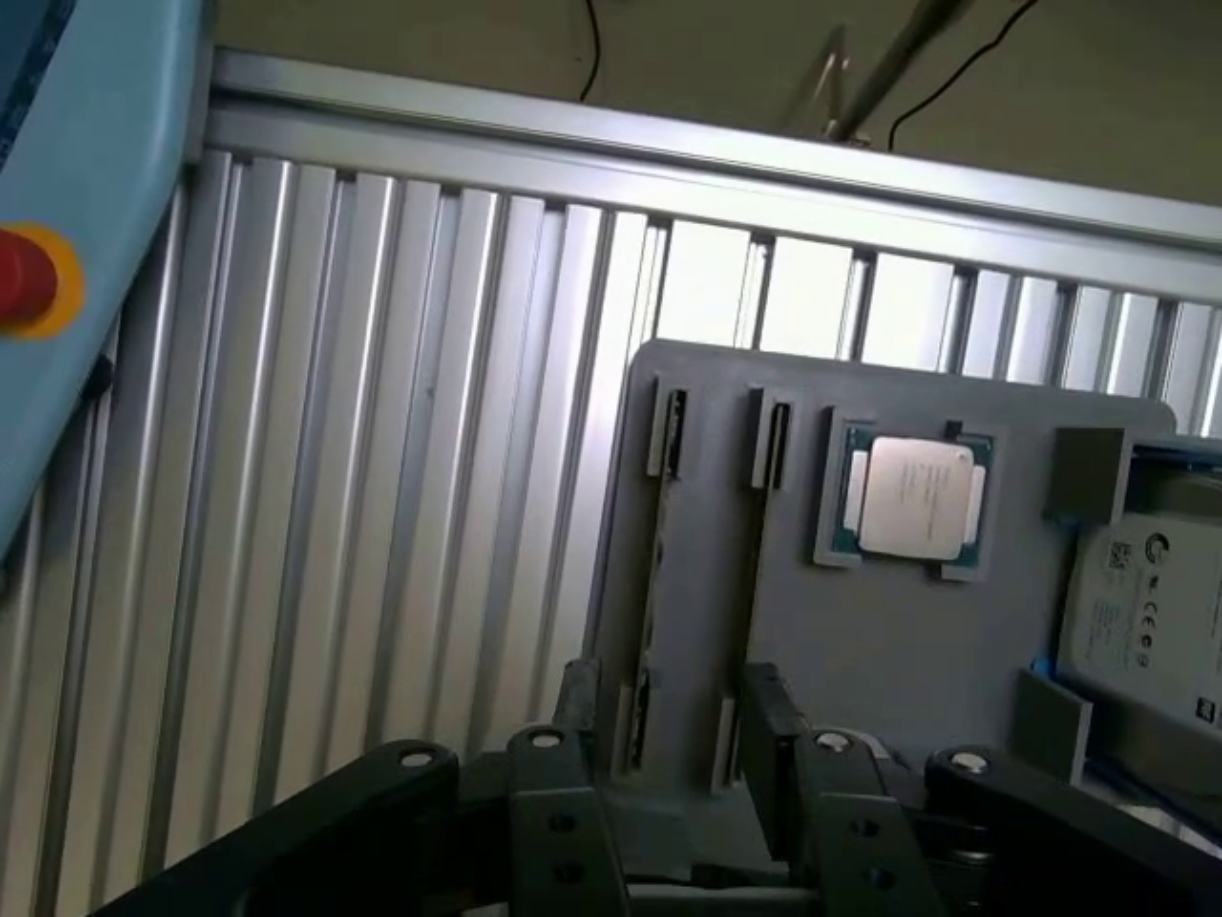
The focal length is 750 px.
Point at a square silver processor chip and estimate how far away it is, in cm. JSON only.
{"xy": [921, 495], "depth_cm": 26.8}
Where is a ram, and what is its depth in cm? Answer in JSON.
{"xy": [751, 572], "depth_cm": 28.1}
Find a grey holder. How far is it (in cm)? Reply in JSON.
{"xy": [900, 671], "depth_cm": 28.4}
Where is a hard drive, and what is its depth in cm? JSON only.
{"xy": [1146, 612], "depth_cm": 23.8}
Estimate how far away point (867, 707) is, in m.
0.28
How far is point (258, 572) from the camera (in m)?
0.29
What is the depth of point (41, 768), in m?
0.29
